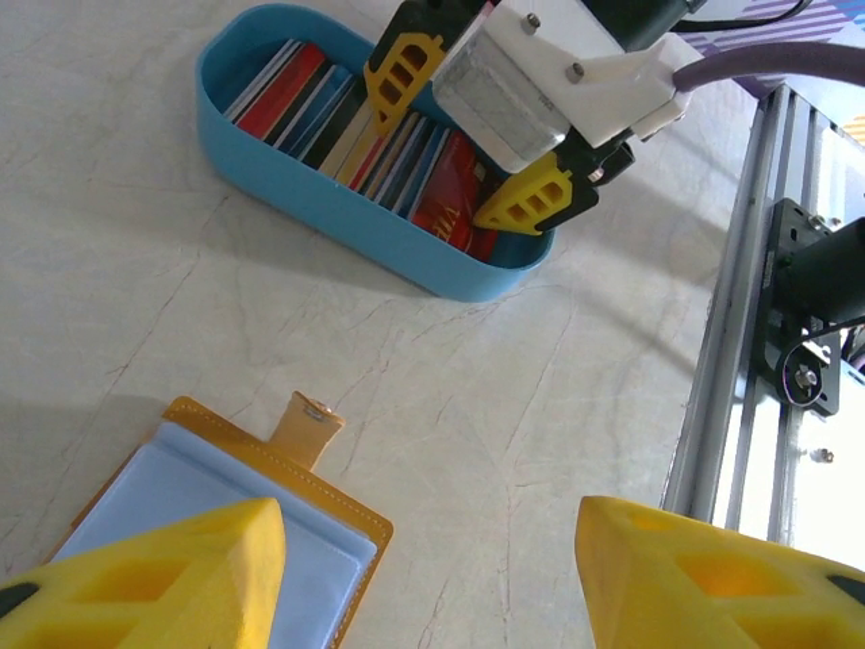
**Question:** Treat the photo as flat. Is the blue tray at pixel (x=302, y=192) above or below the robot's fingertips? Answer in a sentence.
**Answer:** The blue tray at pixel (x=302, y=192) appears above the robot's fingertips in the photo.

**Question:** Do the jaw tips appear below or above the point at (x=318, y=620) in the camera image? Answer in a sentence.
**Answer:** The jaw tips appear above the point at (x=318, y=620) in the camera image.

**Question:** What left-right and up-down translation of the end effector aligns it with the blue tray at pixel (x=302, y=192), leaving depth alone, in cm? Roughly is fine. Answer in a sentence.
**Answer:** Move 6 centimetres to the left and 2 centimetres up to align with the blue tray at pixel (x=302, y=192).

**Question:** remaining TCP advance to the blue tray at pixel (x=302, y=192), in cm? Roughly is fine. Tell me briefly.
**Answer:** About 18 centimetres.

